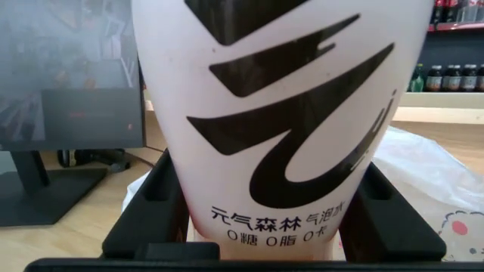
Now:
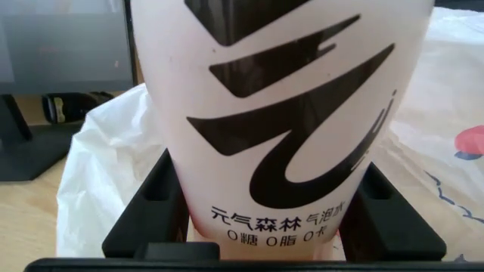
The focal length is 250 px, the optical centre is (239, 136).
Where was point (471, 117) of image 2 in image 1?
hidden
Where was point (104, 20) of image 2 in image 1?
[122, 93]
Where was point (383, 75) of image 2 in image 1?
on the gripper
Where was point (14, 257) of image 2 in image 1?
out of view
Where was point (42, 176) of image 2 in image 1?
[62, 220]
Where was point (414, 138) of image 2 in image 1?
hidden
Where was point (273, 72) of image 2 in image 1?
on the gripper
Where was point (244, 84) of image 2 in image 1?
on the gripper
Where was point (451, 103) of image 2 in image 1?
hidden
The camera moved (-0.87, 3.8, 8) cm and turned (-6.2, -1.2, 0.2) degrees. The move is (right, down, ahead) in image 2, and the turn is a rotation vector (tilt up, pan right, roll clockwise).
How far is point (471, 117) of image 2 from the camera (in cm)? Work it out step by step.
Match in image 1: hidden, so can't triangulate
Depth: about 16.4 cm
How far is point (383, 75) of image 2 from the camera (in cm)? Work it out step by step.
Match in image 1: it moves with the camera, so can't triangulate
Depth: about 5.1 cm
